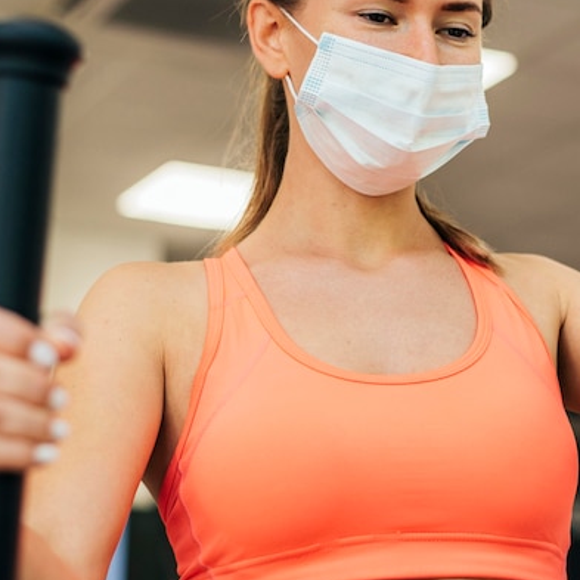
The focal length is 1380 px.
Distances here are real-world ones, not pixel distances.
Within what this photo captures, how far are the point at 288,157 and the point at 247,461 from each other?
420mm

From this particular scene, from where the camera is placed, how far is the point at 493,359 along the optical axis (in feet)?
3.70

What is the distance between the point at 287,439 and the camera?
3.42 feet

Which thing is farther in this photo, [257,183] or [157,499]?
[257,183]

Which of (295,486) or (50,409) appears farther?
(295,486)

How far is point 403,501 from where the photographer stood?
1.04 m

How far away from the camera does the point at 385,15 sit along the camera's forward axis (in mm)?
1243

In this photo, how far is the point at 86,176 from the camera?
240 inches

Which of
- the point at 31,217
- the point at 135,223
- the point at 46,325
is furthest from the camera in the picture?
the point at 135,223

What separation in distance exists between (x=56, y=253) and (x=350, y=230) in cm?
584

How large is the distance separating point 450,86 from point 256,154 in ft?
0.80

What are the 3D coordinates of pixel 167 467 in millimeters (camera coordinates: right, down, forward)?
(-99, 143, 1121)

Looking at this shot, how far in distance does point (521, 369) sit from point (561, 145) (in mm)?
4516

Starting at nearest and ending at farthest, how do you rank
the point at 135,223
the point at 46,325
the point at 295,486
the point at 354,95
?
the point at 46,325, the point at 295,486, the point at 354,95, the point at 135,223

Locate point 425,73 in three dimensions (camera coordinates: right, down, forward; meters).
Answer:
(0.13, -0.20, 1.28)

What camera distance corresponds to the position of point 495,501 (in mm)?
1058

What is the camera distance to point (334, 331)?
116cm

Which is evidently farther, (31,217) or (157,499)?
(157,499)

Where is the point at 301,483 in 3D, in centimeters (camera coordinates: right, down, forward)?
(1, 14, 103)

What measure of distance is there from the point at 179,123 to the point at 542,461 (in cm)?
440

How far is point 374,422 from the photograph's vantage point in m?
1.05

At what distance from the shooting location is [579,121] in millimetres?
5210

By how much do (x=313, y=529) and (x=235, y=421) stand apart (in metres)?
0.10
